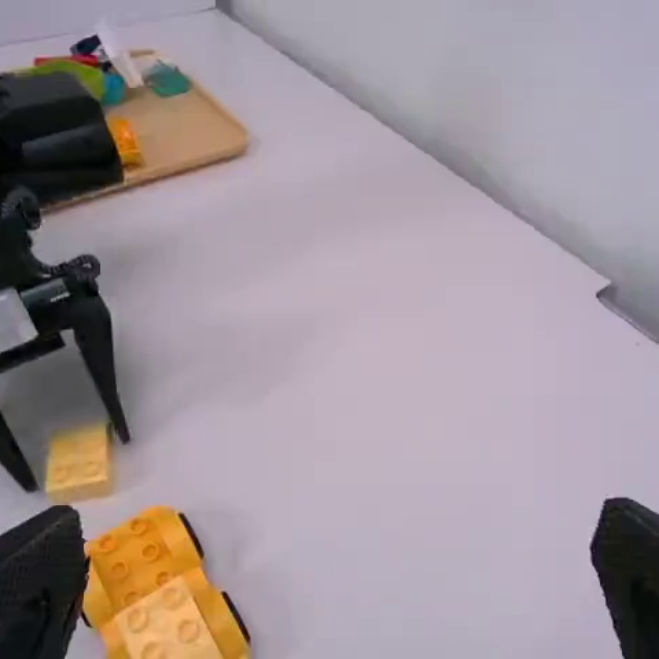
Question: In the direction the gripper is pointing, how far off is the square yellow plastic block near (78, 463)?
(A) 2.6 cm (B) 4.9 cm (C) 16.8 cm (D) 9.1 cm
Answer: (C)

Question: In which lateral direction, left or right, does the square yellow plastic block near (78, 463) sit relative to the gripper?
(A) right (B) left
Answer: (B)

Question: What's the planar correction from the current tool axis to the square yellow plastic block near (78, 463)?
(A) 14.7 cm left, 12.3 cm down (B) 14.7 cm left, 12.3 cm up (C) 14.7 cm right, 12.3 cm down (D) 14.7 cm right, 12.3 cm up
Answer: (A)

